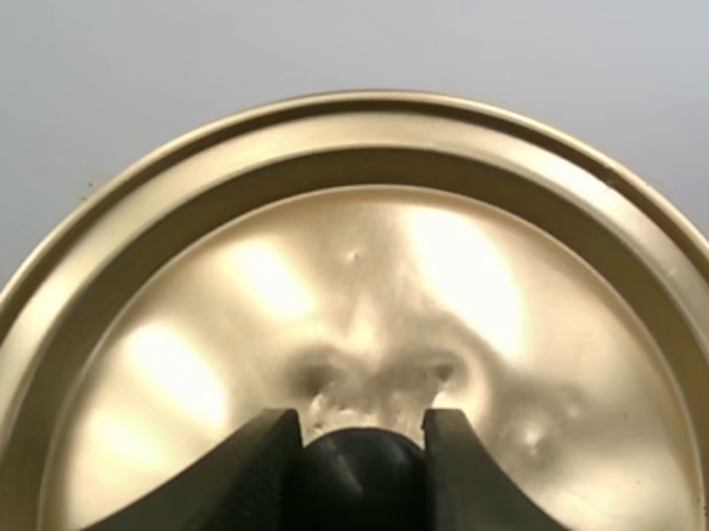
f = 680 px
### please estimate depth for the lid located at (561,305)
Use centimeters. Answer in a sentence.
In camera coordinates, the lid located at (561,305) has a depth of 14.6 cm.

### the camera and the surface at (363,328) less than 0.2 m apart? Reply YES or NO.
YES

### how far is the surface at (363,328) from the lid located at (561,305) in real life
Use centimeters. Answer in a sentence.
Measured point to point, the lid located at (561,305) and the surface at (363,328) are 4.4 cm apart.

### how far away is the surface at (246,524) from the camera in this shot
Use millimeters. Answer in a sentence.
From where the picture was taken, the surface at (246,524) is about 98 mm away.

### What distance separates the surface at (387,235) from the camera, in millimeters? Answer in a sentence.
From the lens, the surface at (387,235) is about 154 mm away.

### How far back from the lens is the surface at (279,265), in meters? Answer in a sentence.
The z-distance from the camera to the surface at (279,265) is 0.156 m.

